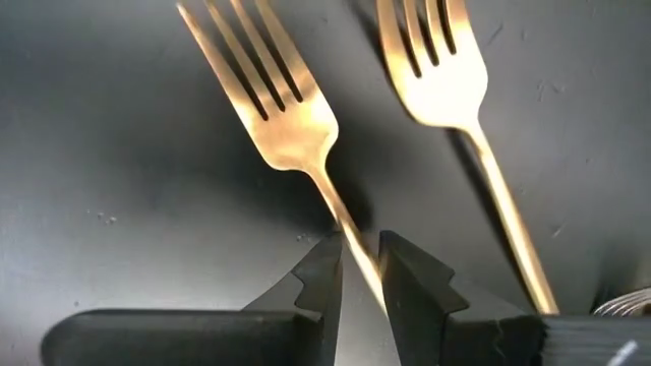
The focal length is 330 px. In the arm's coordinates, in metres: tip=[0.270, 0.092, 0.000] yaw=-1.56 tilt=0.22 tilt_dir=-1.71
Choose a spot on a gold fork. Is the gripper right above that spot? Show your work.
Gold fork: pixel (295, 131)
Spot straight below the gripper: (353, 233)
Offset right in the image: about -0.019 m
Offset up in the image: about 0.037 m
Image right, in the arm's axes = (cos(yaw), sin(yaw)) = (cos(-1.56), sin(-1.56)) = (0.011, -1.000)
Image up, in the arm's axes = (-sin(yaw), cos(yaw)) = (1.000, 0.011)
Move = offset right * image right + offset up * image up = -0.019 * (0.011, -1.000) + 0.037 * (1.000, 0.011) = (0.037, 0.019) m
Goal = tip + move = (0.270, 0.092) + (0.037, 0.019) = (0.307, 0.111) m
Length of the move = sqrt(0.037^2 + 0.019^2) = 0.042 m
Lined up (within 0.02 m)? 0.042 >= 0.02, so no
